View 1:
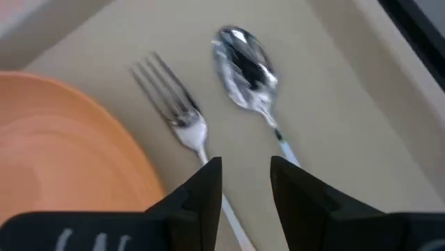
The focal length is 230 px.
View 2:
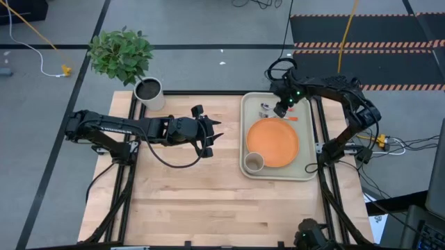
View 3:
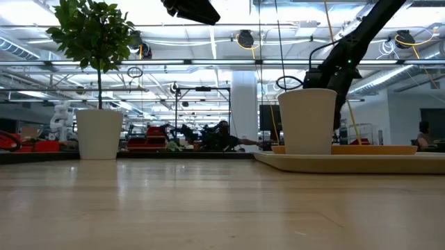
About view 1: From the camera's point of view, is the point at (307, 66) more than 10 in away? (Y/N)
N.

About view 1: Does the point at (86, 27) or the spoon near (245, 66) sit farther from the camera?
point at (86, 27)

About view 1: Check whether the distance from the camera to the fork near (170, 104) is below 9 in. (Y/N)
Y.

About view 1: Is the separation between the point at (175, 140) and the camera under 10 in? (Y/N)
Y.

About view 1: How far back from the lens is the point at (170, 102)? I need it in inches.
6.0

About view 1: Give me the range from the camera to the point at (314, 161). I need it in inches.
5.3

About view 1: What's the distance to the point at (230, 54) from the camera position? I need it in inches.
5.5

